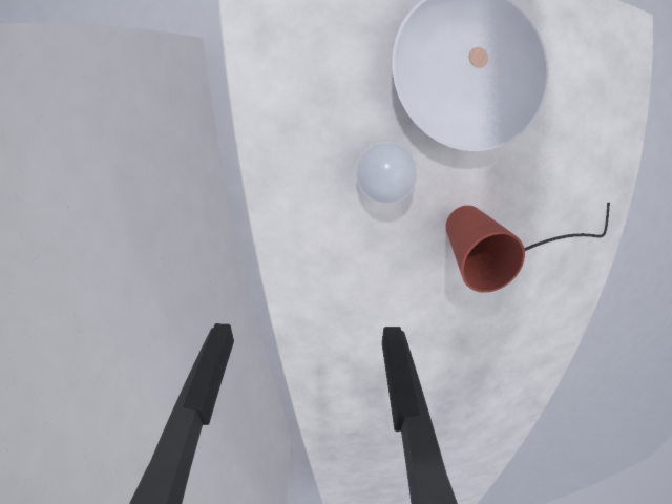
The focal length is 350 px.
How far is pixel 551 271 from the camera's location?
47.5 cm

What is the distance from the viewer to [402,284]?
1.564ft

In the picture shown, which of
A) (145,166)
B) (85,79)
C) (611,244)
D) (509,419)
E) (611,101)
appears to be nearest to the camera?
(611,101)

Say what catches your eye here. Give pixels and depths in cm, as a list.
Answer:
- bowl (465, 88): 34.1 cm
- coin (478, 57): 32.0 cm
- cup (489, 254): 40.3 cm

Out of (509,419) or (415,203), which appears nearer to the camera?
(415,203)

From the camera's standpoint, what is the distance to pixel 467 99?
34.7 cm

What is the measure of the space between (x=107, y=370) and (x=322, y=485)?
0.716 metres

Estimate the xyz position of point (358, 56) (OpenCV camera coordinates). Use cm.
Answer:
(2.4, -20.8, 32.8)

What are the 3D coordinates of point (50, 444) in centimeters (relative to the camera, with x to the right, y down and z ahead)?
(-32.8, 22.2, 26.0)

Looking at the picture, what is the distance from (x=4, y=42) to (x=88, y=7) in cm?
84.6

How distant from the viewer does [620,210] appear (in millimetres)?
421

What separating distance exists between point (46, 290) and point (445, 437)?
2.681 ft

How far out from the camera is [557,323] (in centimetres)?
53.4

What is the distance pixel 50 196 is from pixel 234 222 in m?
0.784

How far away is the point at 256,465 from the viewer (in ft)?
3.433

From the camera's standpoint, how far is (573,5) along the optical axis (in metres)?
0.279

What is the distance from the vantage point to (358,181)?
35.5cm

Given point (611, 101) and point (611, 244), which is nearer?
point (611, 101)
